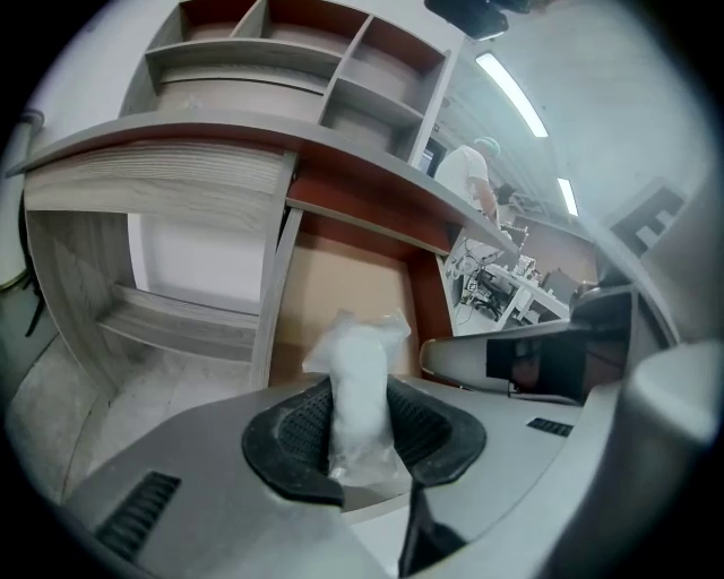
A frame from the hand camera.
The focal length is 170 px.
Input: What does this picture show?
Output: A wide-angle view from a gripper shows its black jaws around a white item in clear plastic, in front of a wooden desk with shelves and an open drawer, while a person works in the background.
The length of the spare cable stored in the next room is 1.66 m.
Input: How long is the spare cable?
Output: The spare cable is 1.66 m long.
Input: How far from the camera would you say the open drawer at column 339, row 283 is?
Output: Approx. 8.0 in
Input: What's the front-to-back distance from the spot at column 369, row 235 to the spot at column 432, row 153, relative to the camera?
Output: Approx. 98.3 in
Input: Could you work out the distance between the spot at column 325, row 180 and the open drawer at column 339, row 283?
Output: Approx. 4.5 in
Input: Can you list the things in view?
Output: There is a gripper, a plastic-wrapped white item, a desk with shelves and a drawer, a person, ceiling lights, and a cluttered table with cables.
